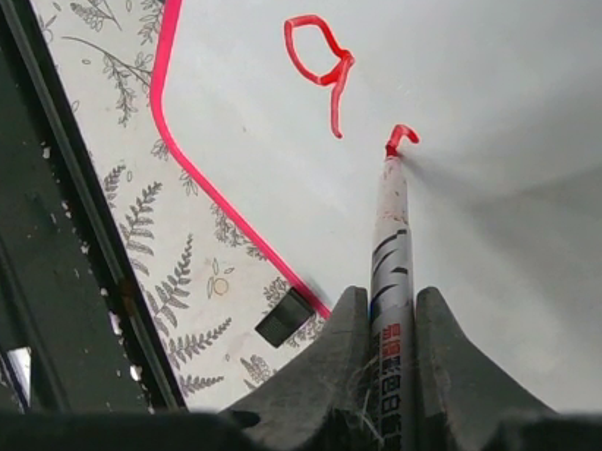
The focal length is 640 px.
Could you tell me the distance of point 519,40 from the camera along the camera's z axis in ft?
0.502

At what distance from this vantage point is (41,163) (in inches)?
12.77

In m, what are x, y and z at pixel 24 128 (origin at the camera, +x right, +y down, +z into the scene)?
(-0.131, -0.047, 0.326)

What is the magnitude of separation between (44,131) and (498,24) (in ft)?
0.788

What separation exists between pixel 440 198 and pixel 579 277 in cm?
5.0

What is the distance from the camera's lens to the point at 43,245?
0.326 meters

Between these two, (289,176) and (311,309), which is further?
(311,309)

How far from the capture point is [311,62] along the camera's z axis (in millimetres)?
197

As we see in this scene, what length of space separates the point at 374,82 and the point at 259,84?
0.046m

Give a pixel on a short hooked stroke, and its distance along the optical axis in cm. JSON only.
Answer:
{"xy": [400, 135], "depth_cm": 19.6}

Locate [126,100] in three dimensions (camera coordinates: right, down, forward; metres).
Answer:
(-0.080, -0.059, 0.312)

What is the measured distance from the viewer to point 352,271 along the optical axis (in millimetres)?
238

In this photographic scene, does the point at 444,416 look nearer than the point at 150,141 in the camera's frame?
Yes

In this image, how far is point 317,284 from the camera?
258 mm

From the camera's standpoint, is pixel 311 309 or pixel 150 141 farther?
pixel 150 141

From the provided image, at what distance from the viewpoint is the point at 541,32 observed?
14.8 cm

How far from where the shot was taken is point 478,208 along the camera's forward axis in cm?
19.2
